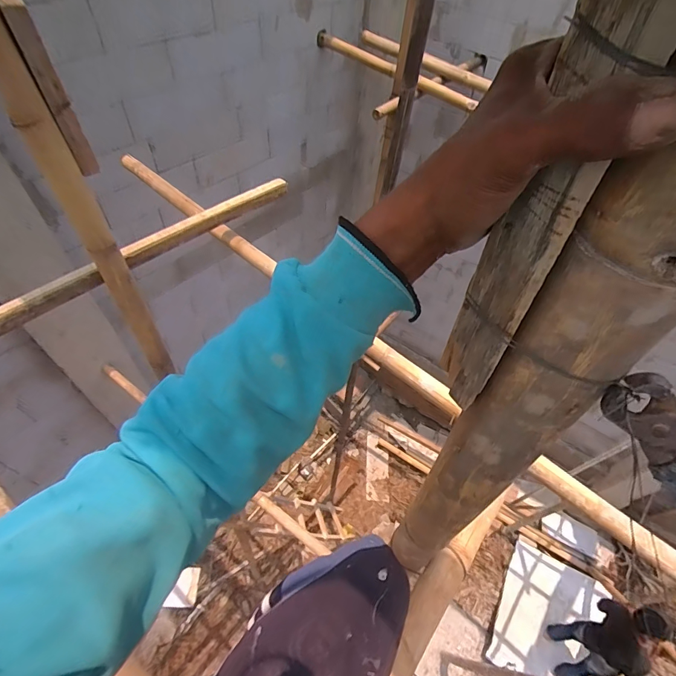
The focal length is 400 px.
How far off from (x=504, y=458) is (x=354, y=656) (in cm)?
28.7

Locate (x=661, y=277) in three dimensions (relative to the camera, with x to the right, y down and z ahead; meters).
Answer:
(0.140, -0.026, 0.168)

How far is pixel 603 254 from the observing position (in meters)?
0.180

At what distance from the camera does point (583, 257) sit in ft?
0.623

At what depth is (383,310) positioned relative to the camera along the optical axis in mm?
252

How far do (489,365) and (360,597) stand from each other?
340 millimetres

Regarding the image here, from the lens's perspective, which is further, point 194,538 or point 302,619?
point 302,619

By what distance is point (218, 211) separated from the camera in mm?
1213

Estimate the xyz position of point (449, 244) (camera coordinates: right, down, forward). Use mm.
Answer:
(66, -55, 233)

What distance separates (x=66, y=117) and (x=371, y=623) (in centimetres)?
97.2

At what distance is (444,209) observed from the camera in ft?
0.669

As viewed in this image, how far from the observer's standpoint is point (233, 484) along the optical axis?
0.273 meters

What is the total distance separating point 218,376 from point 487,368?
0.179 metres

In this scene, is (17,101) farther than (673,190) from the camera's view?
Yes

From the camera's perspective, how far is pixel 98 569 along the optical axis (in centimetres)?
20.3

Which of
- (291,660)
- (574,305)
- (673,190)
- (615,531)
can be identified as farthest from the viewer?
(615,531)

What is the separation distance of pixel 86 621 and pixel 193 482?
0.283 feet

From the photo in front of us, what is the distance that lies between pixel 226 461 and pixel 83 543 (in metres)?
0.084

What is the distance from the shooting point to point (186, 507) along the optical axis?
25.6 centimetres

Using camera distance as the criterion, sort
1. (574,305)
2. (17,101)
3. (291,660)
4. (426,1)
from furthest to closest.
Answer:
1. (426,1)
2. (17,101)
3. (291,660)
4. (574,305)

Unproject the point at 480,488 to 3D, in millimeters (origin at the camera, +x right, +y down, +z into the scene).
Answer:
(139, 146, 380)

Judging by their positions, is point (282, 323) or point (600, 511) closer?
point (282, 323)

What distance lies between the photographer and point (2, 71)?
0.636 meters
